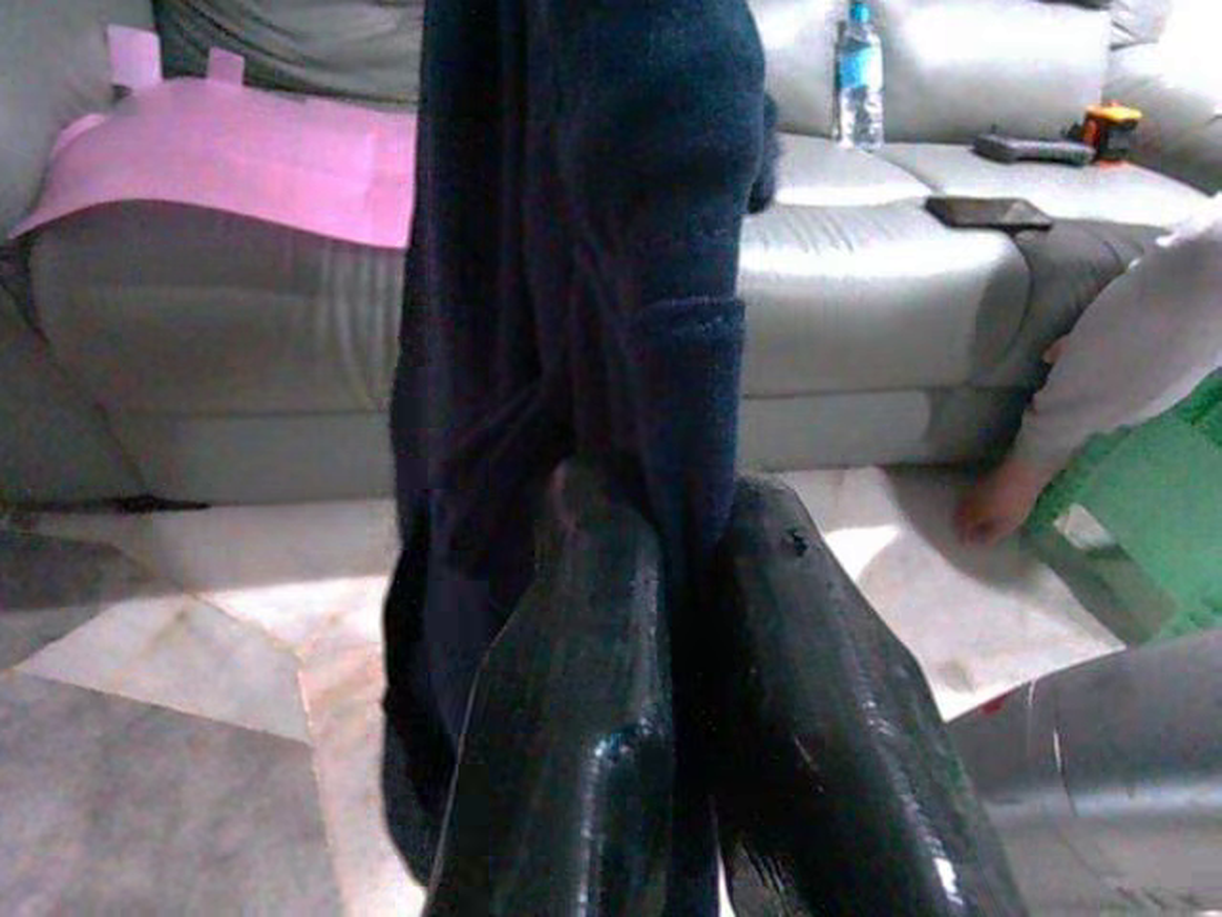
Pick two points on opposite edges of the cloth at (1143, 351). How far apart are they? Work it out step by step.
Actual size ~ 15.5 cm
Edge pixels: (1095, 300), (1185, 396)
Size in the image = sqrt((1185 - 1095)**2 + (396 - 300)**2) = 132 px
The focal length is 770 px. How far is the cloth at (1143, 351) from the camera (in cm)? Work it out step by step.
Distance = focal length * actual size / size in the image = 770 * 15.5 / 132 = 90.4 cm
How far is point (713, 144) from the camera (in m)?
0.076
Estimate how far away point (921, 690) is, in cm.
6.2
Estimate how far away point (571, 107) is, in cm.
8.4
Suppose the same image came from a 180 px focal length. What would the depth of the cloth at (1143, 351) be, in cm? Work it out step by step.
Distance = focal length * actual size / size in the image = 180 * 15.5 / 132 = 21.1 cm
